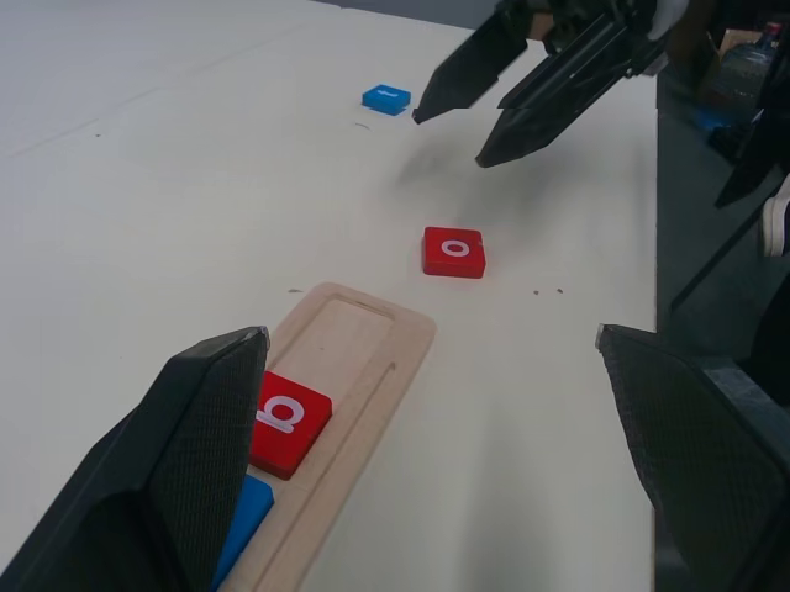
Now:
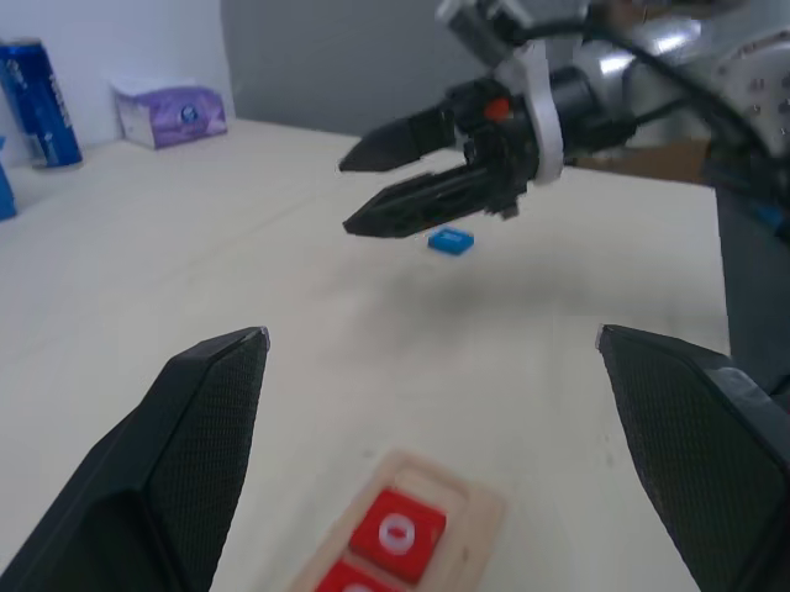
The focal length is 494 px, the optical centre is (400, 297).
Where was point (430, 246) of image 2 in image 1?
[364, 103]
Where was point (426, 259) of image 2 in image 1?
[361, 117]
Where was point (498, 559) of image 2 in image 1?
[422, 368]
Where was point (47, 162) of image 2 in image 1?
out of view
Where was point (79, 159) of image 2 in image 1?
out of view
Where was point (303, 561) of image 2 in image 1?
hidden
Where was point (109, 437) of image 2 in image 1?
on the gripper
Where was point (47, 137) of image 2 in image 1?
out of view
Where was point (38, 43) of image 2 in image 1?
out of view
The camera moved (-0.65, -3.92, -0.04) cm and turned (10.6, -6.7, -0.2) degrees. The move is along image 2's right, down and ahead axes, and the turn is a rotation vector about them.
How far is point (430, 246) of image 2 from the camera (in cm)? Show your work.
In image 1: (364, 103)
Lens distortion: small
With the camera's turn undone = (364, 103) rotated by (-10.6, 6.7, 0.2) degrees = (423, 203)
Disparity in y = 203 - 246 = -43 px
Pixels from centre = 203 - 297 = -94 px
Depth = (focal length * move down - pixels from centre * move ahead) / disparity = (494 * (-3.92) - (-94) * (-0.04)) / (-43) = (-1936.48 - 3.76) / (-43) = -1940.24 / (-43) = 45.1 cm
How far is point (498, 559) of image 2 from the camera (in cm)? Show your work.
In image 1: (422, 368)
Lens distortion: small
With the camera's turn undone = (422, 368) rotated by (-10.6, 6.7, 0.2) degrees = (483, 467)
Disparity in y = 467 - 559 = -92 px
Pixels from centre = 467 - 297 = 170 px
Depth = (focal length * move down - pixels from centre * move ahead) / disparity = (494 * (-3.92) - 170 * (-0.04)) / (-92) = (-1936.48 - (-6.8)) / (-92) = -1929.68 / (-92) = 21.0 cm
